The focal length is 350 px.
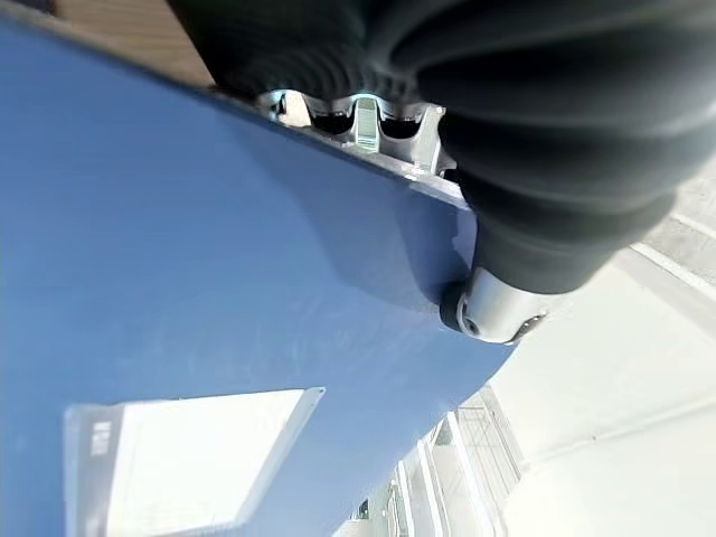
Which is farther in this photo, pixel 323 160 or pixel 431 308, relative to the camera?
pixel 431 308

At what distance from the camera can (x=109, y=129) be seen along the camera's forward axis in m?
0.067

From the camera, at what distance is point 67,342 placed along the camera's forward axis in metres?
0.094

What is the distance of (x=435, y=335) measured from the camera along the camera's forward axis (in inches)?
5.11

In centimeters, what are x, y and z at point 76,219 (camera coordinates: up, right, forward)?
(1.5, -6.1, 7.4)

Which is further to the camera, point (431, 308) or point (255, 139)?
point (431, 308)

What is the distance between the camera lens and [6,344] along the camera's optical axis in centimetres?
8.9

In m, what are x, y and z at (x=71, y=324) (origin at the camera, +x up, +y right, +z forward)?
(-0.009, -0.077, 0.091)

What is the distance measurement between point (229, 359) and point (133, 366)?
0.090ft

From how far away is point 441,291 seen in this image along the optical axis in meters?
0.115

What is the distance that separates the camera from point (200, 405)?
113 millimetres

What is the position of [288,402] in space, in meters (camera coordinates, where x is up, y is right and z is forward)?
(-0.040, -0.028, 0.125)

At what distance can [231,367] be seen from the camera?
0.105 meters

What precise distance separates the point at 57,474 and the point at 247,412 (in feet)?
0.247

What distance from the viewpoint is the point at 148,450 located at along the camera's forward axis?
126 millimetres

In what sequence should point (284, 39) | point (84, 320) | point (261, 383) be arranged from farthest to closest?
point (261, 383) > point (84, 320) > point (284, 39)

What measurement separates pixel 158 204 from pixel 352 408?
0.106 metres

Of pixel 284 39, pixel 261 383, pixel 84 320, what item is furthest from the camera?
pixel 261 383

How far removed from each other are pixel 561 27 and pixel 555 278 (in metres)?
0.047

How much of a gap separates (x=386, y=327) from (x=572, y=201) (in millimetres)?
71

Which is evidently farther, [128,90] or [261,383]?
[261,383]

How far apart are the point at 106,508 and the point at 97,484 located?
2.2 cm

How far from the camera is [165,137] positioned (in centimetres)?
6.7
